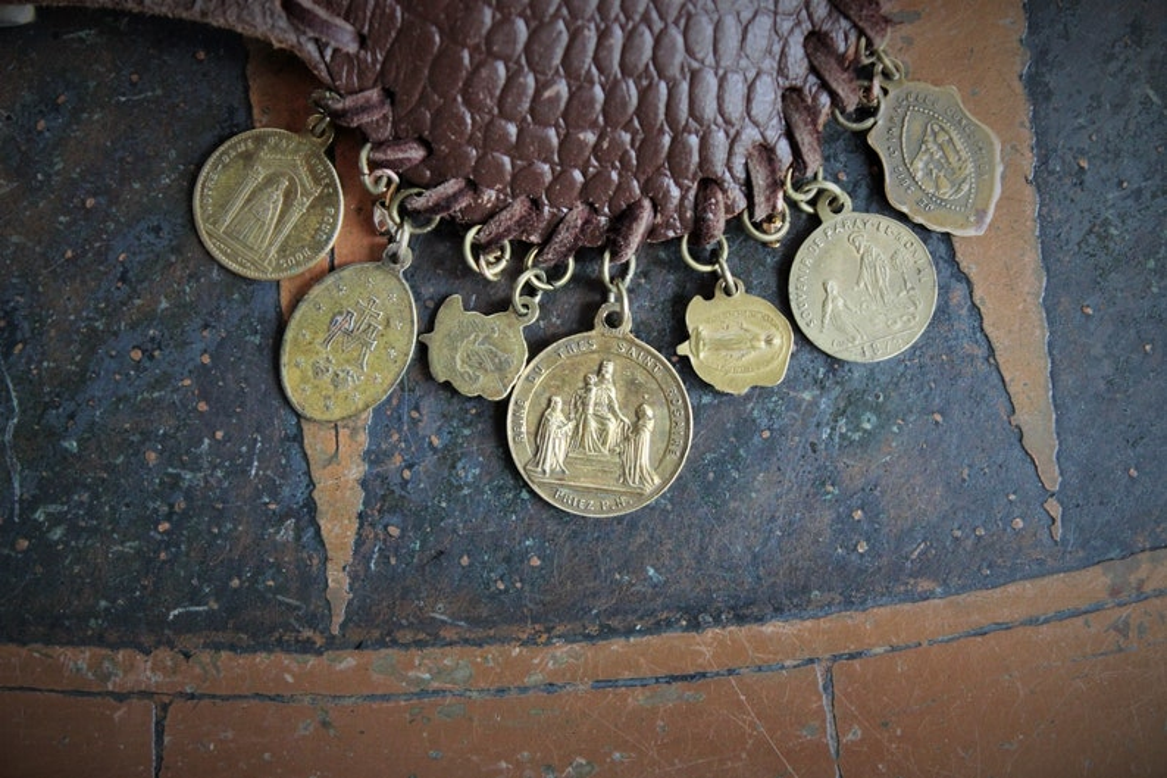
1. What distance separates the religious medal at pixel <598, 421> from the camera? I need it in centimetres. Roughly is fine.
Its depth is about 21 centimeters.
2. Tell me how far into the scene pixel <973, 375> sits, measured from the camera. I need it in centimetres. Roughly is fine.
Depth: 21 centimeters.
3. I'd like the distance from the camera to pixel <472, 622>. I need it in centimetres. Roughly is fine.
That's 21 centimeters.
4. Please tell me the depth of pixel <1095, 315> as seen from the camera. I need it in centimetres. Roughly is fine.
It's 21 centimeters away.
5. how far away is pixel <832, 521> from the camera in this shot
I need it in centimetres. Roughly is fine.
21 centimeters.
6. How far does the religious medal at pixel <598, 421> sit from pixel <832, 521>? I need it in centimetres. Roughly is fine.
That's roughly 3 centimeters.
